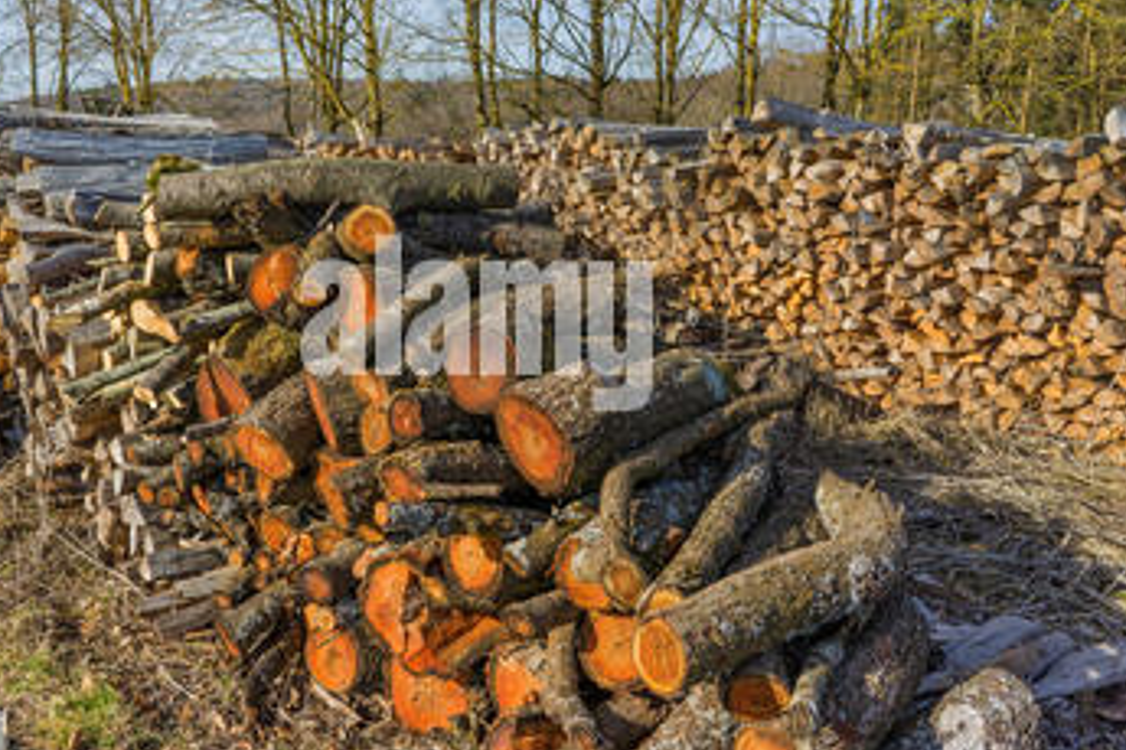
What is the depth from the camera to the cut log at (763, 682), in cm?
239.5
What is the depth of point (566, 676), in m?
2.674
